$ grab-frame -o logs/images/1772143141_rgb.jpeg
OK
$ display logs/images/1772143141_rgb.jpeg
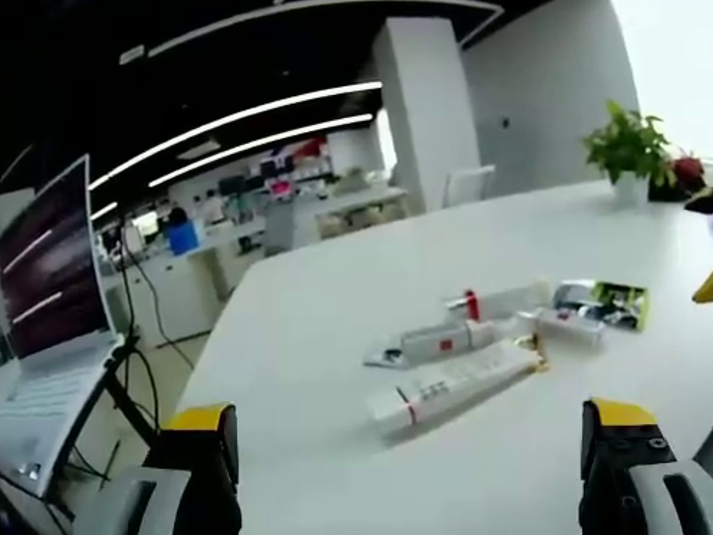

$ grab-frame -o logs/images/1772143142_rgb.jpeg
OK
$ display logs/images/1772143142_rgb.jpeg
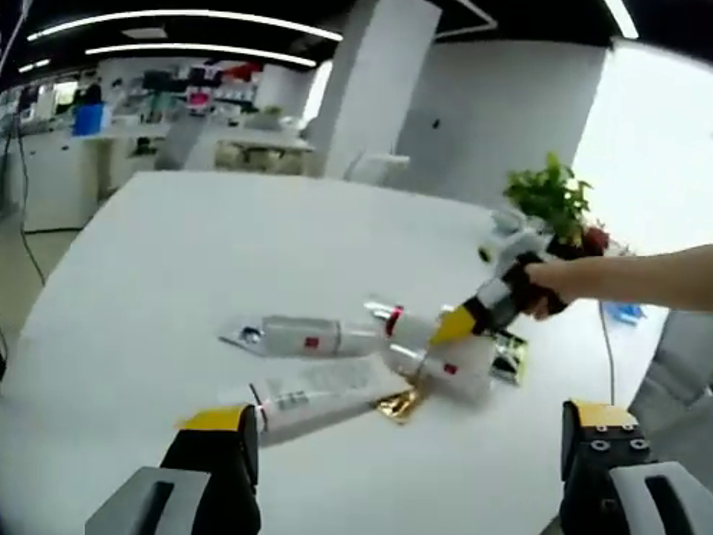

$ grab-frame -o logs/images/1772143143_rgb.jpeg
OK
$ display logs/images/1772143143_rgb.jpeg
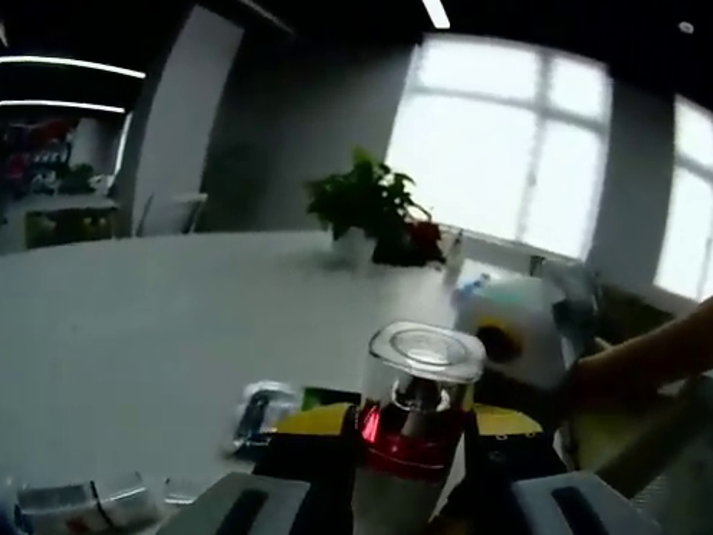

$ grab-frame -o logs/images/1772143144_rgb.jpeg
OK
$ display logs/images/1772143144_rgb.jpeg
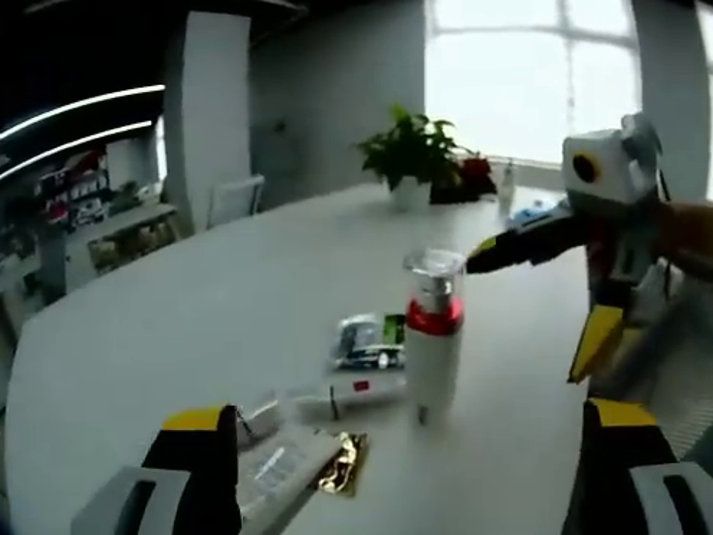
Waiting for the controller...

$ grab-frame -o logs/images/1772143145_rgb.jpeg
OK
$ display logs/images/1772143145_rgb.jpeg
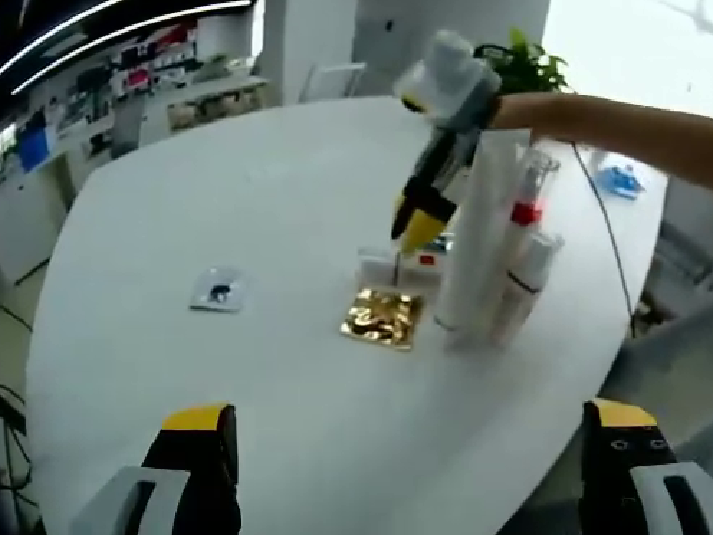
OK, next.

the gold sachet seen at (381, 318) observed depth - 28 centimeters
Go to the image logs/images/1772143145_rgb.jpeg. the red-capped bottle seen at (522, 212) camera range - 19 centimeters
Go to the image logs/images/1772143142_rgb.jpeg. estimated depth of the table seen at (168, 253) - 42 centimeters
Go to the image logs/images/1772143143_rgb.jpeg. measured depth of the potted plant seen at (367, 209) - 91 centimeters
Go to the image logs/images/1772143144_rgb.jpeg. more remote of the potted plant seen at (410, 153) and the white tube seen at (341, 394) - the potted plant
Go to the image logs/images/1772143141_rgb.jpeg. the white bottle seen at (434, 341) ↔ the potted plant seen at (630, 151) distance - 93 centimeters
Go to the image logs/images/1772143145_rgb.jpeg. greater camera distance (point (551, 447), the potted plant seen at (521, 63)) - the potted plant seen at (521, 63)
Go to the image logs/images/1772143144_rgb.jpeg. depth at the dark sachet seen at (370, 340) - 38 centimeters
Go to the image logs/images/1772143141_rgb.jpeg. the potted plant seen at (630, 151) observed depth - 62 centimeters
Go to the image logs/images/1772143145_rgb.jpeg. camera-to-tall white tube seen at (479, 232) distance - 17 centimeters
